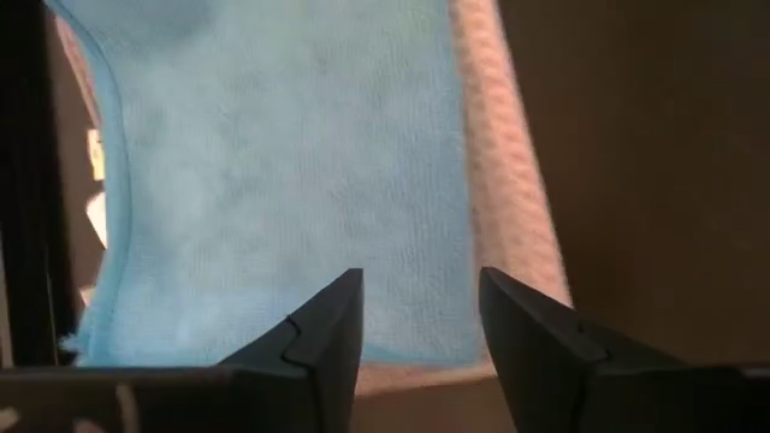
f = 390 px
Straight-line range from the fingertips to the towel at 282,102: 9 centimeters.
